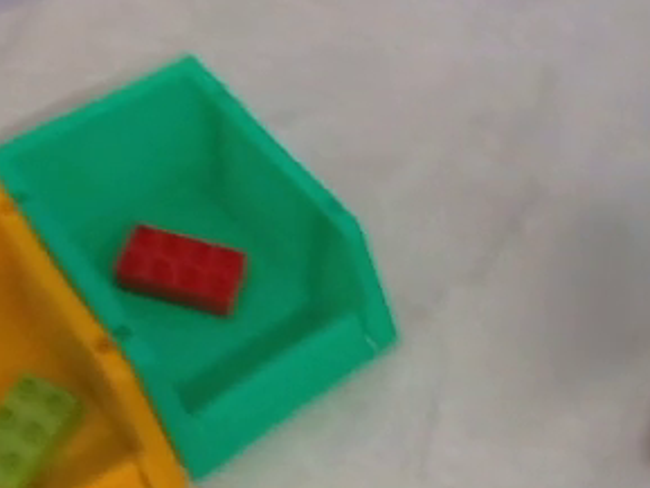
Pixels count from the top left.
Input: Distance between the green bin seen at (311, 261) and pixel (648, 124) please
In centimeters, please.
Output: 25.5 cm
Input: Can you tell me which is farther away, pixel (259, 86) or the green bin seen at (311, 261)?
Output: pixel (259, 86)
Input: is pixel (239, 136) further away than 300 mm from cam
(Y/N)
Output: Y
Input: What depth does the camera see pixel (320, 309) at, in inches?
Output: 18.5 in
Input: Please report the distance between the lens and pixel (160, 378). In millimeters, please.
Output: 376 mm
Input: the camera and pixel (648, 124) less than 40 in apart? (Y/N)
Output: Y
